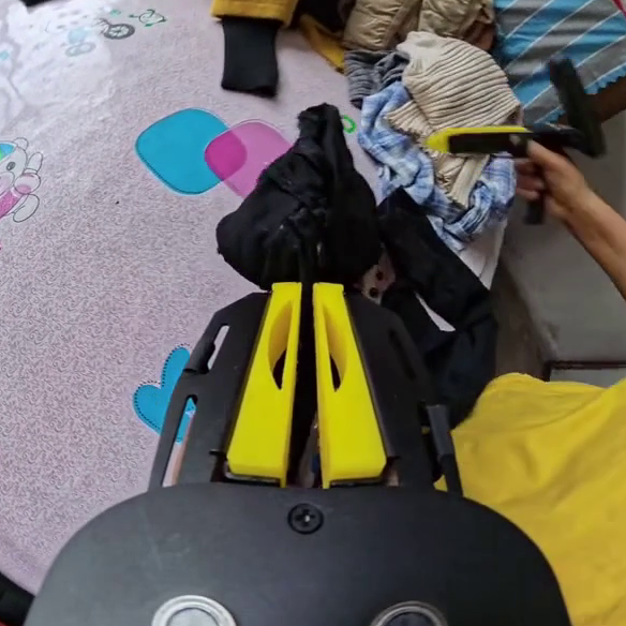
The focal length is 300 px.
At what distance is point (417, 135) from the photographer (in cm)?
41.7

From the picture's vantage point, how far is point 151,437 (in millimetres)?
239

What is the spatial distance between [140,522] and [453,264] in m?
0.468

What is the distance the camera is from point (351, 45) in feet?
1.479

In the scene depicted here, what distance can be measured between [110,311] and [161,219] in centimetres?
10.7

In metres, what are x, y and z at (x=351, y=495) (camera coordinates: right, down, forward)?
(0.008, 0.036, 0.054)

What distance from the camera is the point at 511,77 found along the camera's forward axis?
0.574m

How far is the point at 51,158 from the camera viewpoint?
221 millimetres

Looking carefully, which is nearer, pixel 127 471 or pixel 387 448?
pixel 387 448

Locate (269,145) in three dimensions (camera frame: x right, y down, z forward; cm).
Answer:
(-5.5, -21.9, 35.3)

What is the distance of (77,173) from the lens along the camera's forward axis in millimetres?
235

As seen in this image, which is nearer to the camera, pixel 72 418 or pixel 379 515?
pixel 379 515

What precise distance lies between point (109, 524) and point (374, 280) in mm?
384

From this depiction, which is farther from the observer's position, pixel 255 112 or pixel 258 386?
pixel 255 112

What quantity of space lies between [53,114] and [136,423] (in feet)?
1.193

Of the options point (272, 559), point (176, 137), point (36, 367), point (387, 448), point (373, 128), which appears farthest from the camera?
point (373, 128)

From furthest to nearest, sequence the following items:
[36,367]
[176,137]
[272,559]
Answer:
1. [176,137]
2. [36,367]
3. [272,559]

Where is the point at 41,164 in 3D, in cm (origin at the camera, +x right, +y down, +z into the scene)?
(-29.1, -15.4, 21.4)

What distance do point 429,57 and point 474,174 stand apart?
22.2cm

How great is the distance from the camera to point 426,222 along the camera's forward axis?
1.384 ft

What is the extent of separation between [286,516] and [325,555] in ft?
0.035

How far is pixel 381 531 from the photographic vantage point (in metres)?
0.048

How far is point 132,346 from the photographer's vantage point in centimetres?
24.5
